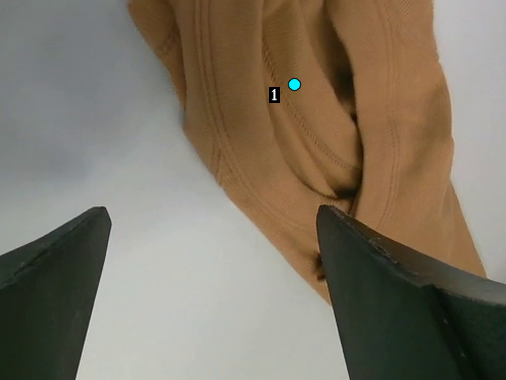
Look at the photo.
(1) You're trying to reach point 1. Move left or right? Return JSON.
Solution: {"result": "right"}
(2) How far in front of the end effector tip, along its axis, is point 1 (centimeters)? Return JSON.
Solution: {"result_cm": 6.3}
